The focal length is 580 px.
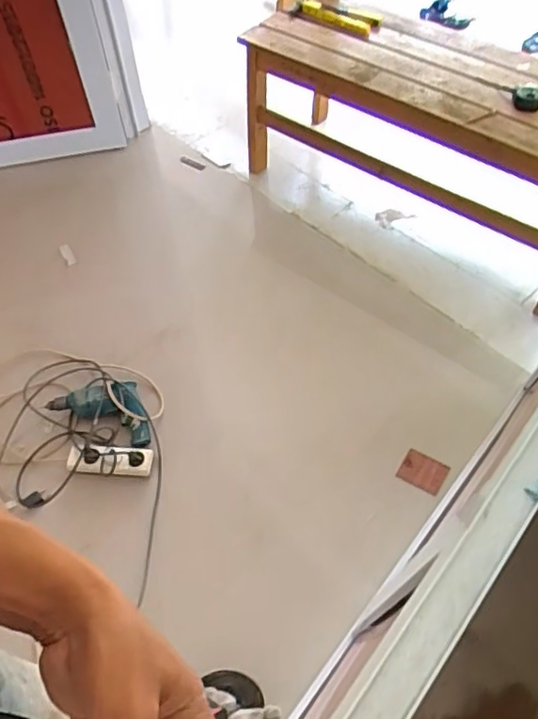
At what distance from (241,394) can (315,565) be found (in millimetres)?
473

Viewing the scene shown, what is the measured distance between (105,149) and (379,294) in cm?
105.8

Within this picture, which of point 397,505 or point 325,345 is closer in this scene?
point 397,505

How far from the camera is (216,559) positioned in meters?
1.374

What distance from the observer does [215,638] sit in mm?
1283

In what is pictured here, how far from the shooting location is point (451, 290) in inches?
66.37

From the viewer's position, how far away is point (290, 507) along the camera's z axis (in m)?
1.471

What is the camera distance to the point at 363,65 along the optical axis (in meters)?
1.557

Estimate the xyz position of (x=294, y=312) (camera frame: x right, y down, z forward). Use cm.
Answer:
(8.0, -14.3, 178.6)

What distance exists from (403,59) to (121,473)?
4.326 feet

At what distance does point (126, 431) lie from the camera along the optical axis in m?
1.363

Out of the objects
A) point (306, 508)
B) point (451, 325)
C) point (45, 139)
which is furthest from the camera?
point (45, 139)

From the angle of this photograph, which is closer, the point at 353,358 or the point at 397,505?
the point at 397,505

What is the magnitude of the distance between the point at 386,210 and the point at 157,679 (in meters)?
1.682

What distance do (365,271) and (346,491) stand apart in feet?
2.108

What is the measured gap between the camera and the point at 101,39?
1.494 meters

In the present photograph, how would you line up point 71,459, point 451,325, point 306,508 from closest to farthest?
point 71,459
point 306,508
point 451,325

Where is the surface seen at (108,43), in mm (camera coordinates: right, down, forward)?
(-413, -813, 1479)

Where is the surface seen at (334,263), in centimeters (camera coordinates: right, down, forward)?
(19.9, -29.3, 176.6)

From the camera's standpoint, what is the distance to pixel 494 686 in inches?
43.03

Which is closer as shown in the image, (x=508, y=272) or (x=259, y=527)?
(x=259, y=527)

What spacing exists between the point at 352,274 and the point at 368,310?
0.388 feet

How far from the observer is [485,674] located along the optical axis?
3.638ft
